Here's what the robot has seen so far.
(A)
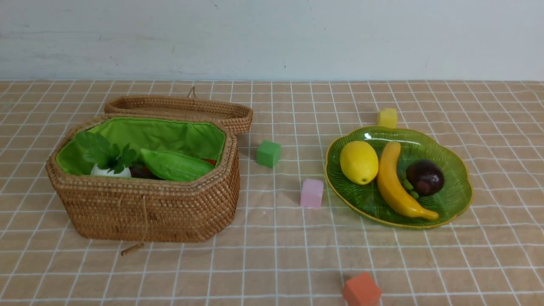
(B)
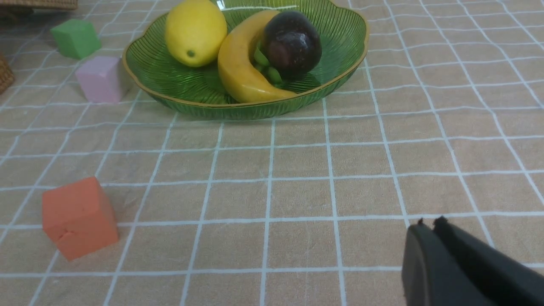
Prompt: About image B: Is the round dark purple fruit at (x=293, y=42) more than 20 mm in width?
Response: Yes

